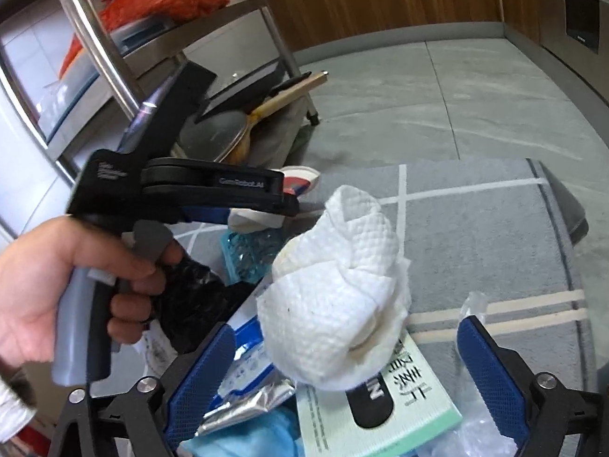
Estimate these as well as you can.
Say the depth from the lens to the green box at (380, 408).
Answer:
10.9 cm.
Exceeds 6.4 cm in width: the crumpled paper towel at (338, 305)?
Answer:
Yes.
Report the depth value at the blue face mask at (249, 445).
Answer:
12.1 cm.
